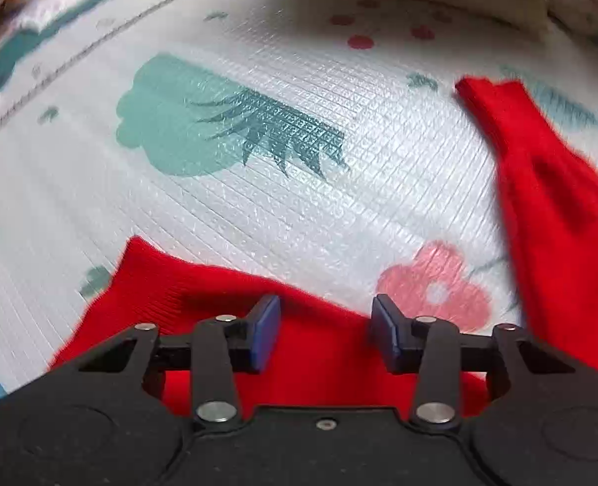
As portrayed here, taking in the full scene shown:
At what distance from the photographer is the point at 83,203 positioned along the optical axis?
213 mm

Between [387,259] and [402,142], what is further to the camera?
[402,142]

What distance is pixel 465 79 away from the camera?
239 mm

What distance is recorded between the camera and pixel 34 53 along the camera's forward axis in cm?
33.7

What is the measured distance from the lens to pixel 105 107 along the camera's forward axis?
0.854 ft

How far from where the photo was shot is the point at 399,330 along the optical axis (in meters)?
0.103

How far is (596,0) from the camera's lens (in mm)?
264

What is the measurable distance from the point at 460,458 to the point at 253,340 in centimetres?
6.6

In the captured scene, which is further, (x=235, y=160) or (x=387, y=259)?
(x=235, y=160)

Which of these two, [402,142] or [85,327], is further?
[402,142]

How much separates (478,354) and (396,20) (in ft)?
1.082

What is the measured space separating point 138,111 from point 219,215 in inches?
4.97

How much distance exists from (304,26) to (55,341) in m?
0.320

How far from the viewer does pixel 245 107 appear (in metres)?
0.246

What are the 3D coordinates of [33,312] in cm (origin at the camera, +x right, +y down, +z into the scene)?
(-16.0, 4.4, 17.7)

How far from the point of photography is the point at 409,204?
0.200 meters

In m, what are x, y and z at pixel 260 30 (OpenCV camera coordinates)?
(-0.039, -0.195, 0.300)
